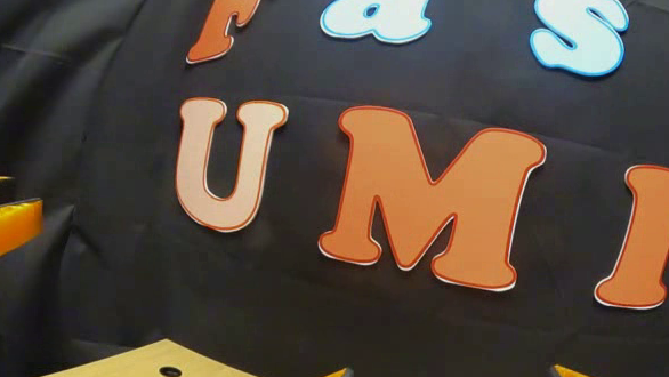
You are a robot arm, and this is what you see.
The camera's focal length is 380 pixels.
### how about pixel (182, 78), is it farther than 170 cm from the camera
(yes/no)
no

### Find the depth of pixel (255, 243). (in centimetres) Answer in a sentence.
From where the picture was taken, pixel (255, 243) is about 72.1 cm away.

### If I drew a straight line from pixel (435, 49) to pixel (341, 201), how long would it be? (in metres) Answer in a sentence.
The distance from pixel (435, 49) to pixel (341, 201) is 0.362 m.

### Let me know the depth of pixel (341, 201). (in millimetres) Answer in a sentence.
The distance from the camera to pixel (341, 201) is 655 mm.

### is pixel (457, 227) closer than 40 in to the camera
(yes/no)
yes

